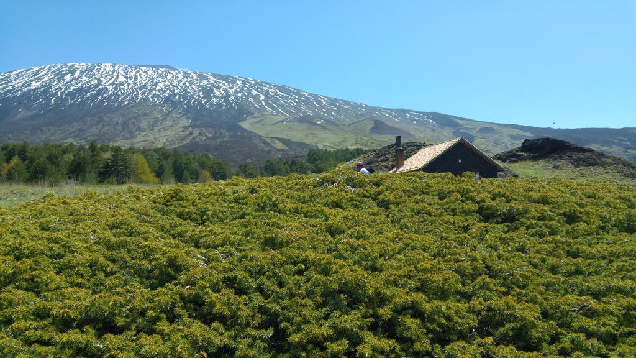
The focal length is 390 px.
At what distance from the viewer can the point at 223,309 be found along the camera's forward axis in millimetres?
4199

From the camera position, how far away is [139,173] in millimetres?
53000

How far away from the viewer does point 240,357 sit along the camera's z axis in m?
3.89

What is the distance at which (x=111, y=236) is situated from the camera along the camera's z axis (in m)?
5.42

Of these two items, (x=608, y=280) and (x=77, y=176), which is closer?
(x=608, y=280)

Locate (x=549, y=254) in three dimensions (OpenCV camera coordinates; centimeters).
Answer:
(327, 107, 557)

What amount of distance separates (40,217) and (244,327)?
14.1ft

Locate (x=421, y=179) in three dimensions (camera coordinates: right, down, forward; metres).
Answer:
(2.20, 0.02, 8.41)

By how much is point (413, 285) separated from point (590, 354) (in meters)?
1.86

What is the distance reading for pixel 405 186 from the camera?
7.75 metres

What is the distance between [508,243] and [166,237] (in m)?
5.04

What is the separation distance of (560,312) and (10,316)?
5.89m

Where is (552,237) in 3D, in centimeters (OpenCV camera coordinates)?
(350, 88, 589)

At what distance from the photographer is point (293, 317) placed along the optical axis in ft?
13.9

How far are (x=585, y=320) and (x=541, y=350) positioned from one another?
63 centimetres

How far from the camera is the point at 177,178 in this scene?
66375 mm

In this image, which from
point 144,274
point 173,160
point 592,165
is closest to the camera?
point 144,274

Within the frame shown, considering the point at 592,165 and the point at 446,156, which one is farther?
the point at 592,165

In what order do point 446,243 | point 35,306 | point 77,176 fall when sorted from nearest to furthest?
1. point 35,306
2. point 446,243
3. point 77,176

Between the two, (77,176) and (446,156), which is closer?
(446,156)

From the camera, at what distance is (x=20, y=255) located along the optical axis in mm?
4898

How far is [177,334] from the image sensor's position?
3.91m

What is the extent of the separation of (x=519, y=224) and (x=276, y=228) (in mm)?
3891
